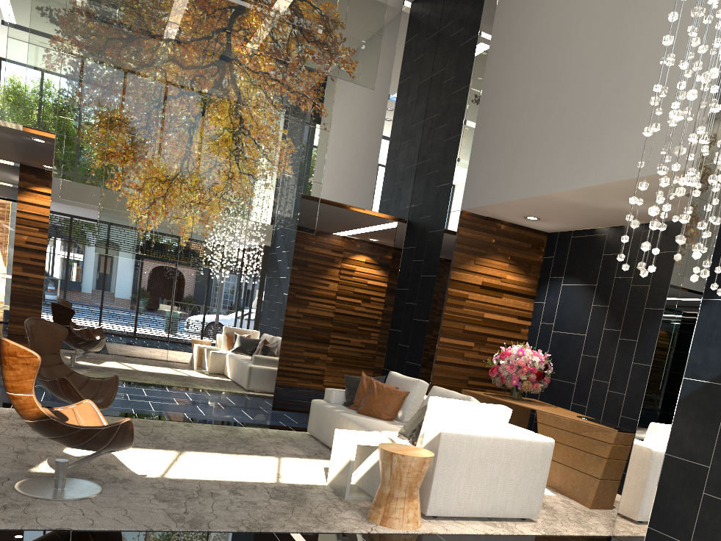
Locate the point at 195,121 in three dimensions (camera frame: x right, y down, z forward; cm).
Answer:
(-169, -148, 709)

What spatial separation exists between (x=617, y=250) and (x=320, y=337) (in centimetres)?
587

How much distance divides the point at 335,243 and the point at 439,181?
3.68 meters

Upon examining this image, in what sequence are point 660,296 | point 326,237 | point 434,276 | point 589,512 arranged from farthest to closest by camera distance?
1. point 326,237
2. point 434,276
3. point 660,296
4. point 589,512

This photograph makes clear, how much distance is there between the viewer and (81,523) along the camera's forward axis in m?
3.24

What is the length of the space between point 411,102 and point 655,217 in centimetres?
376

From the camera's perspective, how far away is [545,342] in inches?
308

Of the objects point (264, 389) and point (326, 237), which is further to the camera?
point (326, 237)

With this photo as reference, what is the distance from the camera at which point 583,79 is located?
626cm

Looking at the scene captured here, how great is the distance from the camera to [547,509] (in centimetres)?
511

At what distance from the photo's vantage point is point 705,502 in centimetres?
402

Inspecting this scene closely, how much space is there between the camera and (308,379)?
1152 cm

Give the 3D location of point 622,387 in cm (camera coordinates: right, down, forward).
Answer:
(276, 120, 655)

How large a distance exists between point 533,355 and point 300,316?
5.32 m

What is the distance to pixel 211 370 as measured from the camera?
7.97m

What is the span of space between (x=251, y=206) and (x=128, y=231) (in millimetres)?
1322

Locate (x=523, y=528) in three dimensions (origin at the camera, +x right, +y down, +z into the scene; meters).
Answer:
(1.23, 1.89, 4.44)

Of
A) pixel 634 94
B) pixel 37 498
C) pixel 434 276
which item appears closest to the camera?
pixel 37 498

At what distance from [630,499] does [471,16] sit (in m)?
6.13

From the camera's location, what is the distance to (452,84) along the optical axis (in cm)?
861

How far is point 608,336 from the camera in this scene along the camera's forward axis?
692 centimetres

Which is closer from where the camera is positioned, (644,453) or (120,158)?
(644,453)
